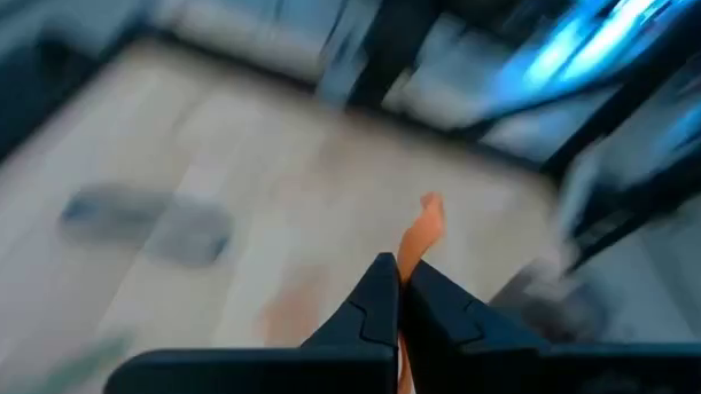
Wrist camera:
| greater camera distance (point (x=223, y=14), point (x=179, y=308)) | Point (x=223, y=14) |
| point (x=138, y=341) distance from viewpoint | 30.8 centimeters |
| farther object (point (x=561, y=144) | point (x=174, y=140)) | Point (x=561, y=144) |
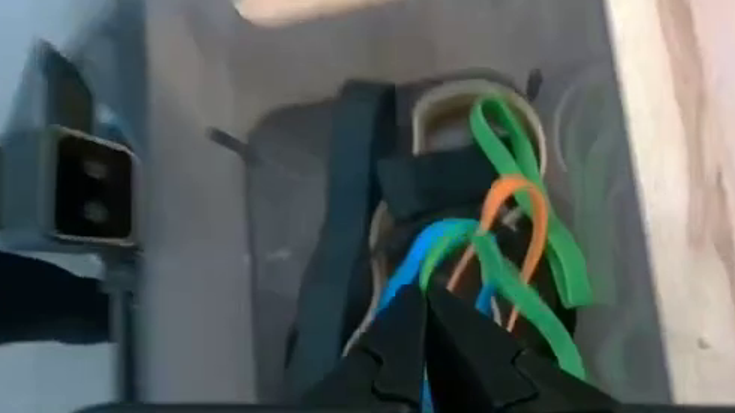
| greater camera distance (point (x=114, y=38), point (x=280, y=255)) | Point (x=114, y=38) |
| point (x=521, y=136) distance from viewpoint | 16.4 centimeters |
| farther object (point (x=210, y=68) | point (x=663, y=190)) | Point (x=210, y=68) |
